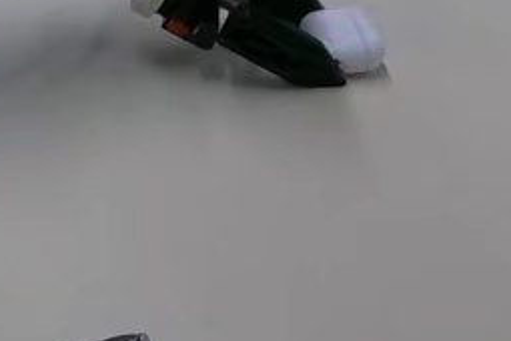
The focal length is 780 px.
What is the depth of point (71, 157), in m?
0.376
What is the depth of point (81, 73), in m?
0.421
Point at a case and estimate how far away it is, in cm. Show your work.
Location: (351, 37)
Opposite edges: (323, 10), (377, 67)
Span in pixels = √((377 - 323)² + (67 - 10)²) = 79 px
Real span ≈ 4.6 cm
Depth = focal length × real span / span in pixels = 780 × 4.6 / 79 = 45.4 cm
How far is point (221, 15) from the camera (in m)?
0.421
